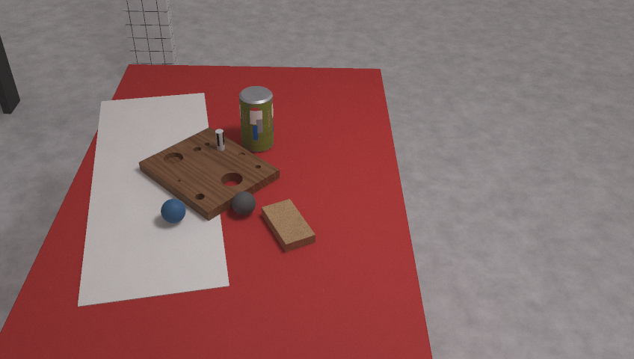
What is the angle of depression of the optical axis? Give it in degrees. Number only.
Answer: 38
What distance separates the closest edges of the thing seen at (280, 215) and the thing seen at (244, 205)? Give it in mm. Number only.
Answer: 11
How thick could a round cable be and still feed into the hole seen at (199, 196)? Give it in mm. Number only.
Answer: 17
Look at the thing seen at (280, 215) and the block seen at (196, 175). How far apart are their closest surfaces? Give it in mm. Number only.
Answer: 54
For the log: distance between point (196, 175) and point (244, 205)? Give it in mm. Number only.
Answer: 138
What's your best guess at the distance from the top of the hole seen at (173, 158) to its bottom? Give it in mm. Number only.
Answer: 11
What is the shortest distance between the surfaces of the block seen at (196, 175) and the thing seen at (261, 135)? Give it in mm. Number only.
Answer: 16
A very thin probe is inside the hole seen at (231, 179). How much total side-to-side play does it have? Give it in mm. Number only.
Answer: 41
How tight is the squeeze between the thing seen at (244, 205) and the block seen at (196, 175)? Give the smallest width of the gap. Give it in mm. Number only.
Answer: 5
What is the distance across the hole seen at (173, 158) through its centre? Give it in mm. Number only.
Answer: 37
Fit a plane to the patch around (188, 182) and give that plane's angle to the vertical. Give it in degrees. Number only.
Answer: 90
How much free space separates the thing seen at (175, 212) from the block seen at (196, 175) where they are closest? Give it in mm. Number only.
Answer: 19
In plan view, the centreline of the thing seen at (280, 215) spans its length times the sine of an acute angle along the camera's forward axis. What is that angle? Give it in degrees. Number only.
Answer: 63
